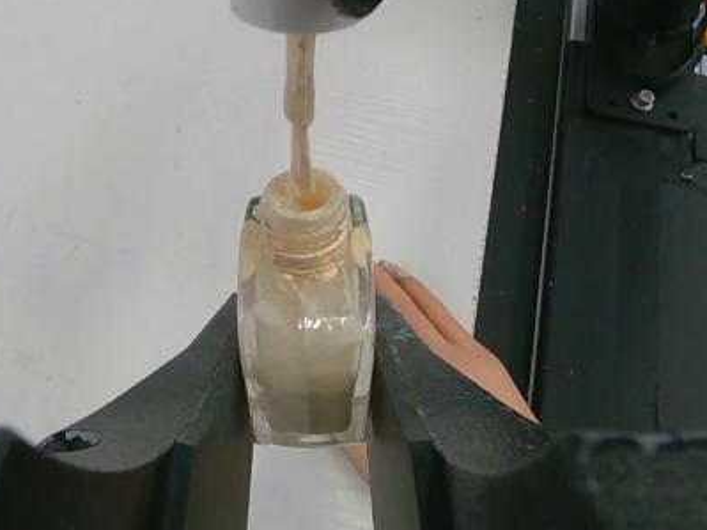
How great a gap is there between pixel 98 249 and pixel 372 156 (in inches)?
6.63

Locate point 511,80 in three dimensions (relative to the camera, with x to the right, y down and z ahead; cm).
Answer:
(10.4, -12.2, 45.9)

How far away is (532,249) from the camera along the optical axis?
41.3 centimetres

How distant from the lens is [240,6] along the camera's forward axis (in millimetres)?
76

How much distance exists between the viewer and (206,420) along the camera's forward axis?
85 millimetres

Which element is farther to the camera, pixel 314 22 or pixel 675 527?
pixel 314 22

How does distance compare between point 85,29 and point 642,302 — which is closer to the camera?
point 642,302

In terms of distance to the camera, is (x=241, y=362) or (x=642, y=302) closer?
(x=241, y=362)

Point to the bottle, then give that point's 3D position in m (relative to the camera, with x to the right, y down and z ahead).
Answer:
(309, 280), at (-0.007, 0.002, 0.106)

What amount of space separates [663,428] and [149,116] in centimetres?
33.7

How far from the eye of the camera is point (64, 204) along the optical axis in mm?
388

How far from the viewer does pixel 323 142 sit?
1.380ft

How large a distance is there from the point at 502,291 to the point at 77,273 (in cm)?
23.7

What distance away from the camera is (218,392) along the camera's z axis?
94 mm

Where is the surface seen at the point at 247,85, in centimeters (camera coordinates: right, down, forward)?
(-6.7, -11.3, 43.1)

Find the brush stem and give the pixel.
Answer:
(298, 112)

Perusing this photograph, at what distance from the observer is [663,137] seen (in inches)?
17.38

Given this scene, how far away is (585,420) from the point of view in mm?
369

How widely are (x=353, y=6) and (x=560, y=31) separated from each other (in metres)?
0.455
